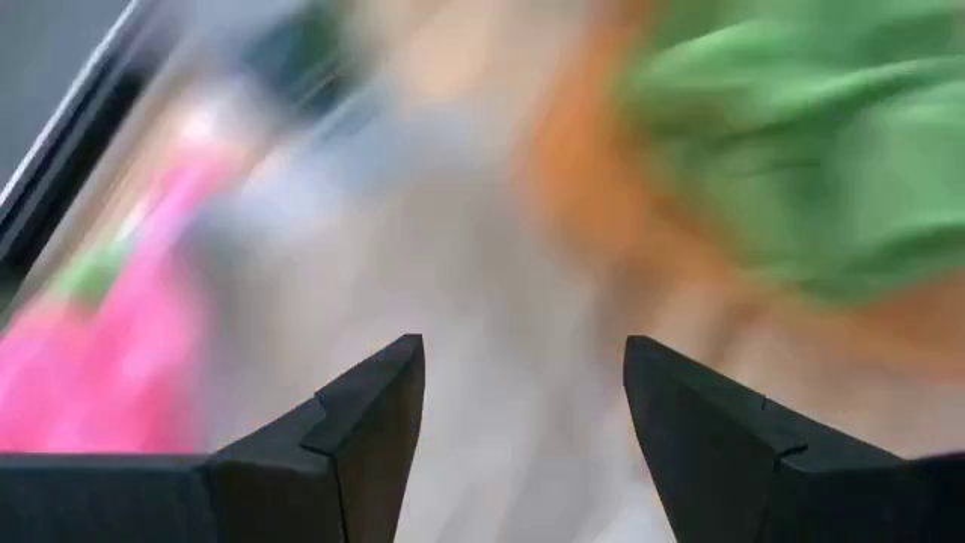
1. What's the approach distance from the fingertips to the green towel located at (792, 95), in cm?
15.1 cm
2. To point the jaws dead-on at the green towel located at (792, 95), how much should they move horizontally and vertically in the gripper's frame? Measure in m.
right: 0.136 m; up: 0.057 m
